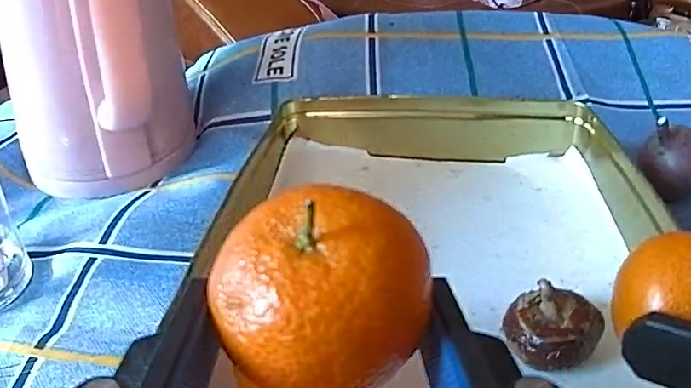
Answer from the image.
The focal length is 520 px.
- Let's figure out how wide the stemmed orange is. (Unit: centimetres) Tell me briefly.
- 4.5 centimeters wide.
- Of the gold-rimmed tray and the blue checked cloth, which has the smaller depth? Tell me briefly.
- The gold-rimmed tray, it seems.
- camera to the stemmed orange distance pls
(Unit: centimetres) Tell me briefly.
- Looks like 9.1 centimeters.
